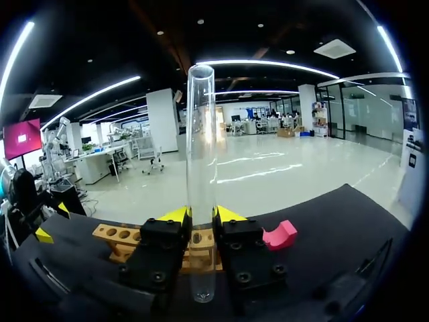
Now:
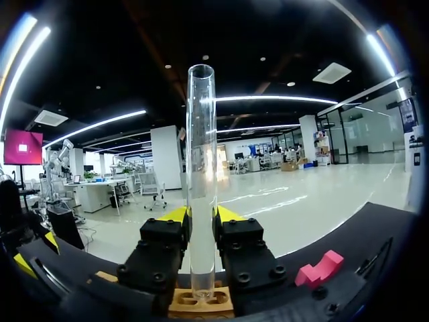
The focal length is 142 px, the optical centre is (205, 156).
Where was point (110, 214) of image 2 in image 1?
[110, 182]
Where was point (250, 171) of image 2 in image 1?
[246, 134]
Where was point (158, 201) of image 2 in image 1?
[155, 164]
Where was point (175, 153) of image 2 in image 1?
[172, 116]
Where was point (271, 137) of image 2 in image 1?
[269, 102]
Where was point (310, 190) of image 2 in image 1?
[304, 159]
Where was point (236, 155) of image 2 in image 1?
[233, 117]
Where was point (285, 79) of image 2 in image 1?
[284, 46]
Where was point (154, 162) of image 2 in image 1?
[151, 126]
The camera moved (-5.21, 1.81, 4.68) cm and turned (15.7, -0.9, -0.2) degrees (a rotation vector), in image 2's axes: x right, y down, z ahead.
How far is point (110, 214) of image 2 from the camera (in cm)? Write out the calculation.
In image 1: (110, 182)
Lens distortion: too large to triangulate
Depth by eye ≈ 249.4 cm
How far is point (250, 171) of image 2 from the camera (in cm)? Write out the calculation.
In image 1: (246, 134)
Lens distortion: small
With the camera's turn undone = (246, 134) rotated by (-15.7, 0.9, 0.2) degrees = (248, 173)
Shift in x = 248 − 250 = -2 px, too small to triangulate
Depth by eye ≈ 588.9 cm
